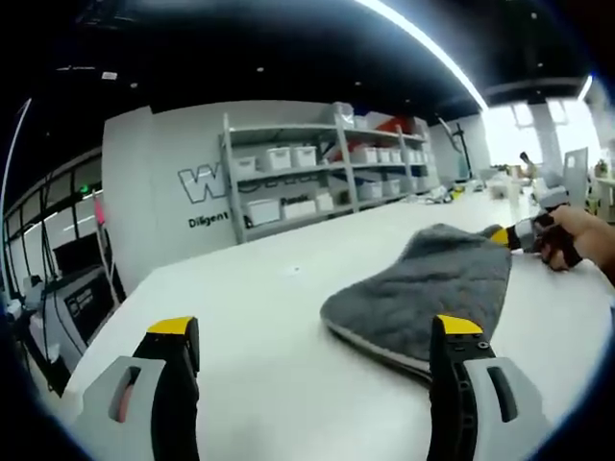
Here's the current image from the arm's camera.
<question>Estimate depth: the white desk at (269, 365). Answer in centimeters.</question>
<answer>Roughly 16.9 centimeters.</answer>
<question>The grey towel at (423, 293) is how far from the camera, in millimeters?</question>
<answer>Maybe 194 millimeters.</answer>
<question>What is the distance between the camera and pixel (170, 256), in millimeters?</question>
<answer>Looks like 2061 millimeters.</answer>
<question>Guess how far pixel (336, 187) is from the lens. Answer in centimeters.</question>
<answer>Around 330.3 centimeters.</answer>
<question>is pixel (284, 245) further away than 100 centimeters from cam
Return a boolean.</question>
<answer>False</answer>
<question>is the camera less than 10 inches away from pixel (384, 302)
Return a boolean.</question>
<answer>True</answer>
